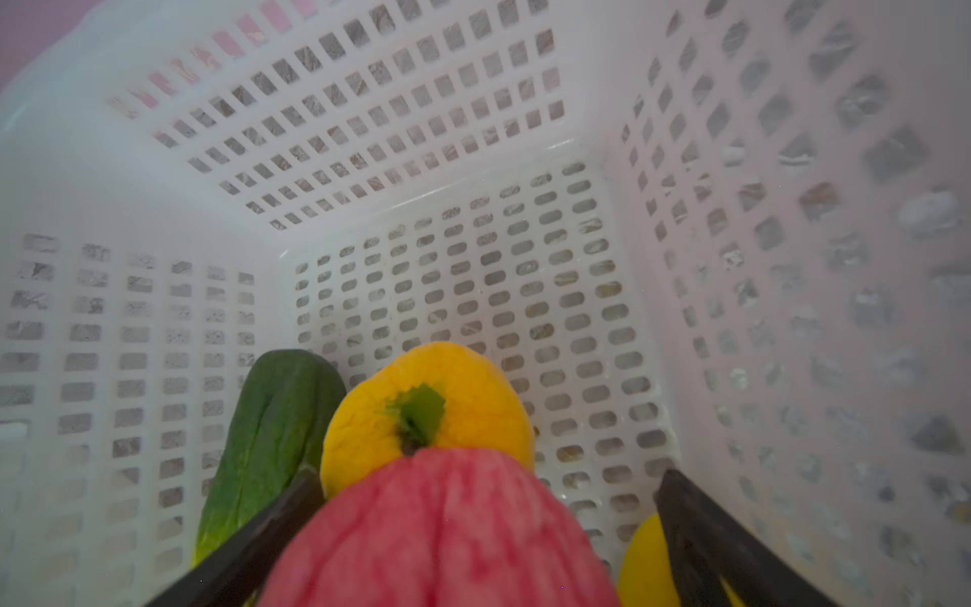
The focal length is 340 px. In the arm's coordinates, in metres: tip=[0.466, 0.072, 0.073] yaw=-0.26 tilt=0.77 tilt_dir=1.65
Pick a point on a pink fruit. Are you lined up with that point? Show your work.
Pink fruit: at (402, 538)
Spot straight below the gripper: (484, 490)
Offset right in the picture ≈ -0.005 m
Offset up in the picture ≈ 0.000 m
Picture right, in the arm's axes = (cos(yaw), sin(yaw)) = (cos(-0.26), sin(-0.26)) = (0.966, -0.257)
Picture up, in the arm's axes = (-sin(yaw), cos(yaw)) = (0.257, 0.966)
Move = offset right * picture right + offset up * picture up = -0.005 * (0.966, -0.257) + 0.000 * (0.257, 0.966) = (-0.005, 0.001) m
New position = tip + move = (0.466, 0.072) + (-0.005, 0.001) = (0.461, 0.073) m
Length of the move = sqrt((-0.005)^2 + 0.001^2) = 0.005 m
Lined up (within 0.02 m)? 0.005 < 0.02, so yes
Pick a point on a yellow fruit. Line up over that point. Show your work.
Yellow fruit: at (483, 418)
Spot straight below the gripper: (484, 490)
Offset right in the picture ≈ 0.001 m
Offset up in the picture ≈ 0.018 m
Picture right, in the arm's axes = (cos(yaw), sin(yaw)) = (cos(-0.26), sin(-0.26)) = (0.966, -0.257)
Picture up, in the arm's axes = (-sin(yaw), cos(yaw)) = (0.257, 0.966)
Move = offset right * picture right + offset up * picture up = 0.001 * (0.966, -0.257) + 0.018 * (0.257, 0.966) = (0.006, 0.017) m
New position = tip + move = (0.466, 0.072) + (0.006, 0.017) = (0.472, 0.089) m
Length of the move = sqrt(0.006^2 + 0.017^2) = 0.018 m
Lined up already (within 0.02 m)? 0.018 < 0.02, so yes
